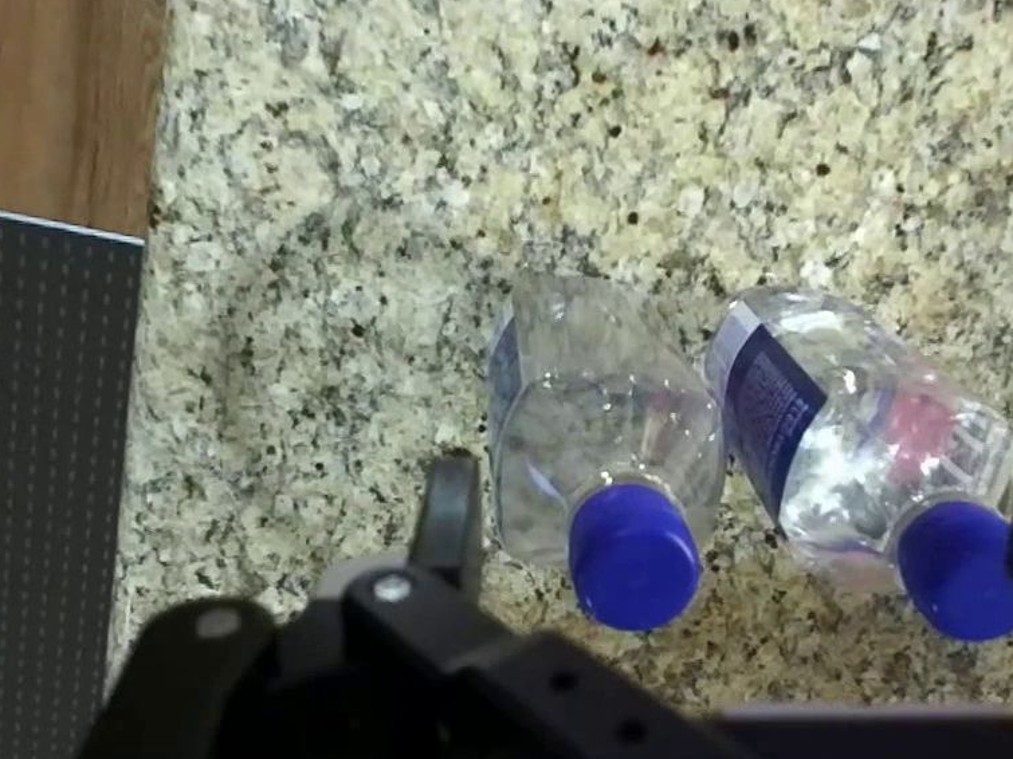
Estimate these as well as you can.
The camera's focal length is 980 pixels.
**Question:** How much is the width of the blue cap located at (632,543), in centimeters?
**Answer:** 3.0 centimeters

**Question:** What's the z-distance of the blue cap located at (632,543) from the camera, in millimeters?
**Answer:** 225 millimeters

